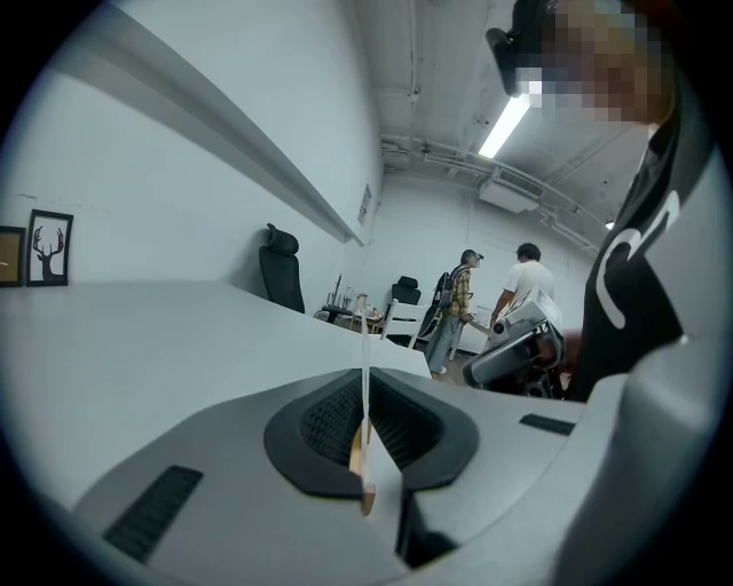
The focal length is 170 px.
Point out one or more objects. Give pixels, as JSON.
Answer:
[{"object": "card", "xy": [363, 342]}, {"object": "holder", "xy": [361, 464]}]

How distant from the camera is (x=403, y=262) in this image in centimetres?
285.5

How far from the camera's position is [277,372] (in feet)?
0.938

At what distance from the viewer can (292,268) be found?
45.49 inches

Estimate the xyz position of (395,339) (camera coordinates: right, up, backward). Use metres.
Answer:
(0.369, -0.610, -2.040)

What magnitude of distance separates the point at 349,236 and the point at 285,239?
1.401 meters

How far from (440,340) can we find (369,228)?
2001 mm

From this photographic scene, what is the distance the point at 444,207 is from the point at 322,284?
2.464 meters

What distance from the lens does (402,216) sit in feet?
9.295

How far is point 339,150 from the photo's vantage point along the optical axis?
3.901 ft

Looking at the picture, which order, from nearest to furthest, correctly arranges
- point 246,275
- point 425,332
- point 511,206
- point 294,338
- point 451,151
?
point 294,338 < point 246,275 < point 425,332 < point 451,151 < point 511,206

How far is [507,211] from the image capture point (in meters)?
2.543

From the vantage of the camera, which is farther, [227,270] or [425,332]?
[425,332]

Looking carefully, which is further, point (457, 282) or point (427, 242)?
point (427, 242)

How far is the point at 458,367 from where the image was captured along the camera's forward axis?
85.25 inches

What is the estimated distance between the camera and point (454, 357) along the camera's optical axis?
250.9cm

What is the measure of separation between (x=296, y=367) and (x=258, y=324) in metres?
0.218

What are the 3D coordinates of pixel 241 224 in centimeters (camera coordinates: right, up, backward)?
(-65.3, 34.0, -76.3)
